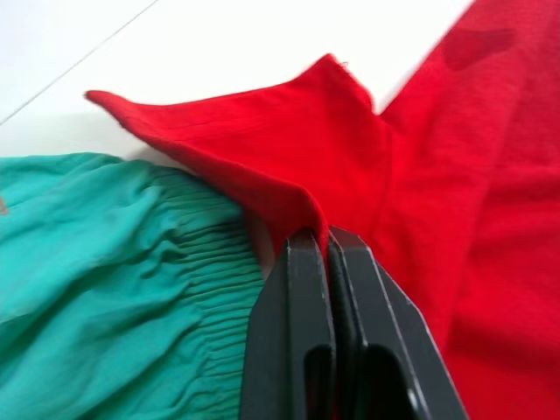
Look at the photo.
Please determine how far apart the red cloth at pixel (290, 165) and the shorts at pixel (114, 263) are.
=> 7.0 cm.
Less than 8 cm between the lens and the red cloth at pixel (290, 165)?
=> No.
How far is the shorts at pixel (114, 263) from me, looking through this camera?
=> 9.5 cm.
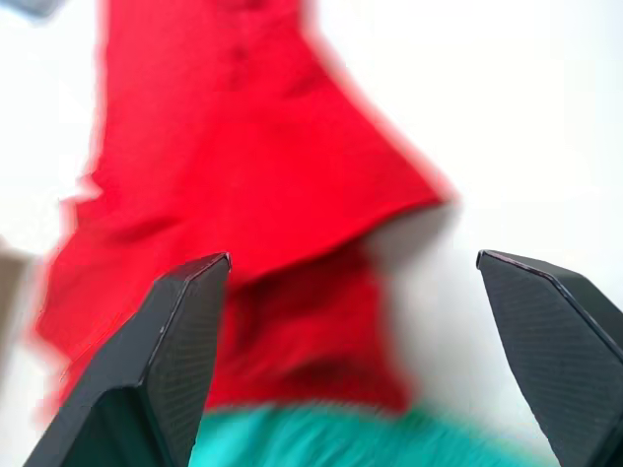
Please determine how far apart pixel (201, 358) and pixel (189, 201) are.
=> 12.1 cm.
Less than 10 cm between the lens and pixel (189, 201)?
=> No.
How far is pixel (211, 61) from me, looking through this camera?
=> 22.4 cm.
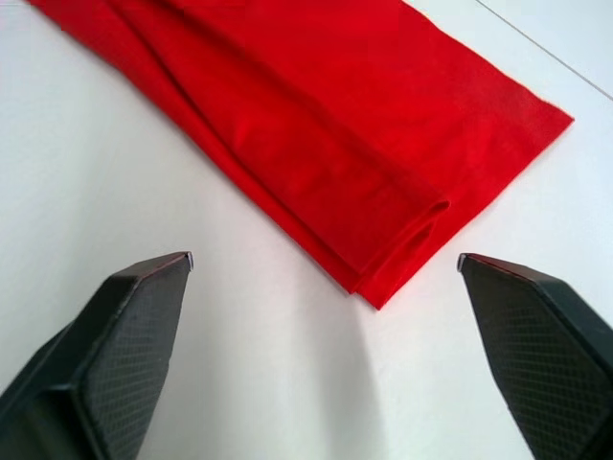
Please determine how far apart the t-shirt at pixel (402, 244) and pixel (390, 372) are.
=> 5.2 cm.
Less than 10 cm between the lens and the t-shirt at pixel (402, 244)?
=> No.
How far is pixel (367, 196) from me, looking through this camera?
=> 17.0 cm.
